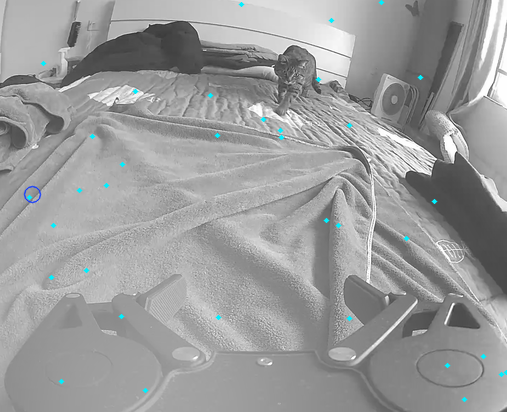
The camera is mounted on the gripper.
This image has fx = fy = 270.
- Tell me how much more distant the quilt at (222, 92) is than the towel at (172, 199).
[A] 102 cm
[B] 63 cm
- B
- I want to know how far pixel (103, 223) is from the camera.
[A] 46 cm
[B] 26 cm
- B
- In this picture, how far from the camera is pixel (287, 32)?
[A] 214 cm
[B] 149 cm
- B
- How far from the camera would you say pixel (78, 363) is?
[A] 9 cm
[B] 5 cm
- B
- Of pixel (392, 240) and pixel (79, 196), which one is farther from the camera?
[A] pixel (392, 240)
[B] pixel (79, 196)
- A
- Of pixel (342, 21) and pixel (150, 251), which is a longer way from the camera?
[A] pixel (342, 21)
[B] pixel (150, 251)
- A
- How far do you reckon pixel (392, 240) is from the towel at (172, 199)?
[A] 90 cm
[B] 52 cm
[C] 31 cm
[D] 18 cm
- C
